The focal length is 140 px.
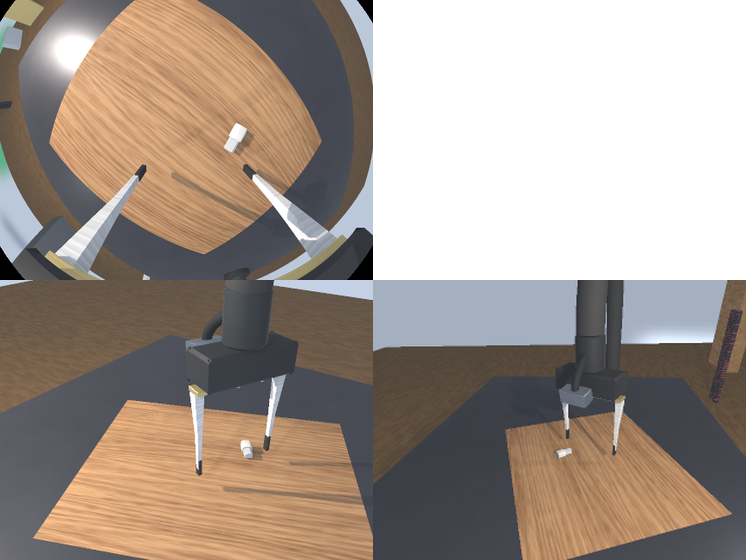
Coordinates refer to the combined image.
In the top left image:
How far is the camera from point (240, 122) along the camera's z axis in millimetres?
155

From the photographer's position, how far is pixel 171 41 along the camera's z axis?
13.1cm

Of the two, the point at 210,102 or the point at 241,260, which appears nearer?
the point at 210,102

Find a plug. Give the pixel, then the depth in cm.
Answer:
[235,137], 14.6 cm

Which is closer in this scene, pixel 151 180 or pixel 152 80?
pixel 152 80

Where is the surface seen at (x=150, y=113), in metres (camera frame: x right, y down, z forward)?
(-0.042, -0.030, 0.152)

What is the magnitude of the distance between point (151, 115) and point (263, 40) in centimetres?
18.2

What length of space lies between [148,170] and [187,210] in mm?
85

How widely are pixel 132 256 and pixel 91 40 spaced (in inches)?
17.77

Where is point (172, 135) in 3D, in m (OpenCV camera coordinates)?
(-0.016, -0.006, 0.158)

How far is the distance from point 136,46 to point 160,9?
0.066 meters

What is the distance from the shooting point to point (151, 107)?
15.0 centimetres

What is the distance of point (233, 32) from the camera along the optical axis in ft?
0.414

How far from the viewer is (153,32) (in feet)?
0.416

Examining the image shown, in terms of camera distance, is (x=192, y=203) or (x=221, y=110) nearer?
(x=221, y=110)

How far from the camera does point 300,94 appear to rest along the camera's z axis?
0.474 ft

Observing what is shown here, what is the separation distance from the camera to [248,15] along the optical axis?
0.385ft

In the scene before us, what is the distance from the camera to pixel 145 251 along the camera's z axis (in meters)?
0.222
